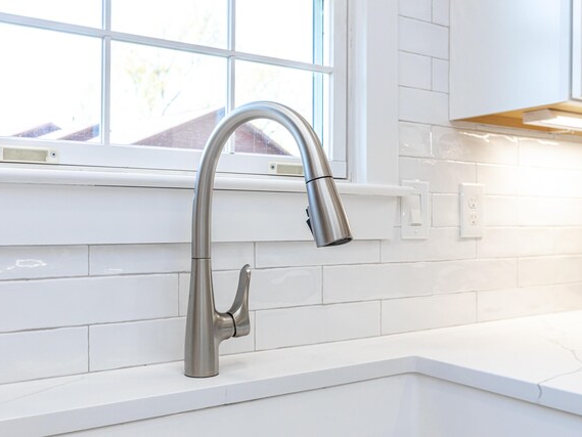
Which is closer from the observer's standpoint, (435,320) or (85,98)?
(85,98)

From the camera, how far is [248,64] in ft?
4.13

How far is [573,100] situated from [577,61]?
8 cm

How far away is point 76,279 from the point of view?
994 millimetres

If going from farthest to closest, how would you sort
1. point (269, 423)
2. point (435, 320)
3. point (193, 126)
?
point (435, 320)
point (193, 126)
point (269, 423)

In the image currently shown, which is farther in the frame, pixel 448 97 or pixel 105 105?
pixel 448 97

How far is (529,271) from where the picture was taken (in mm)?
1613

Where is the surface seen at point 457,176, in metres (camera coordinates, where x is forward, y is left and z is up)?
(1.48, -0.40, 0.10)

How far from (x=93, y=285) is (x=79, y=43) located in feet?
1.40

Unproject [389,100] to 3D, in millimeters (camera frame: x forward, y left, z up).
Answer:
(1351, -216, 259)

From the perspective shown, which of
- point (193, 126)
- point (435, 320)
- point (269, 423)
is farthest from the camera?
point (435, 320)

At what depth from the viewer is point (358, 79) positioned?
4.40ft

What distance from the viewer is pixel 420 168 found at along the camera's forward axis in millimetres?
1408

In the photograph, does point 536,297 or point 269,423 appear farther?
point 536,297

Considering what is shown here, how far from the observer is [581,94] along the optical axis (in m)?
1.22

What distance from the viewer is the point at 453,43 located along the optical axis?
1.47 metres

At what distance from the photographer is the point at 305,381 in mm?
1015

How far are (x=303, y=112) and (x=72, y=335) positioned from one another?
672 millimetres

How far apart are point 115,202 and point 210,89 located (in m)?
0.34

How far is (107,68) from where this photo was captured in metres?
1.09

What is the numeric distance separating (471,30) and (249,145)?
616mm

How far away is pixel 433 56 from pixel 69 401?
109 cm

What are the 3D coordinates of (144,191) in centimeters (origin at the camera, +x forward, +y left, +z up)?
(103, 25, 4)
